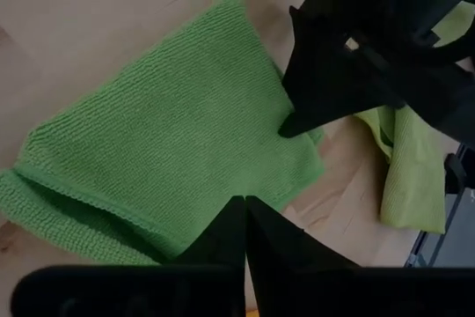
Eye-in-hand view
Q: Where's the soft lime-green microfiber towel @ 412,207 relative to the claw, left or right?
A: right
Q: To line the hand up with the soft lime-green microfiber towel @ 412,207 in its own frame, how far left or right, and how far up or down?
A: right by 8.0 inches, down by 3.9 inches
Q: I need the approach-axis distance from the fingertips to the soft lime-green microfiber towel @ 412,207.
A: 7.1 inches
